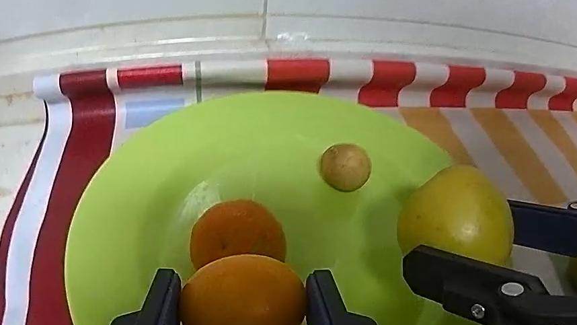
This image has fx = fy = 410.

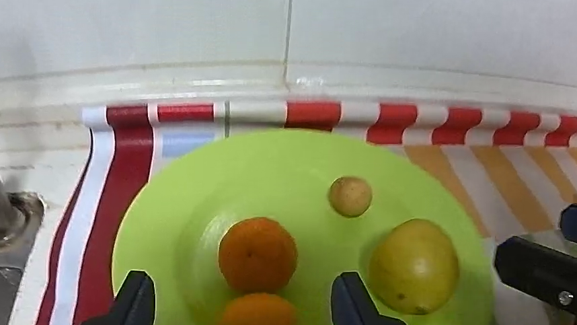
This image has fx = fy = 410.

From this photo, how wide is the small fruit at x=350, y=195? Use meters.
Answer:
0.03 meters
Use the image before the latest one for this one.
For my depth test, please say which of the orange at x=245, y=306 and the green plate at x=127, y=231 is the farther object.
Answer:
the green plate
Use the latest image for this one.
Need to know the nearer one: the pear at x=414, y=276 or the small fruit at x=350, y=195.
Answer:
the pear
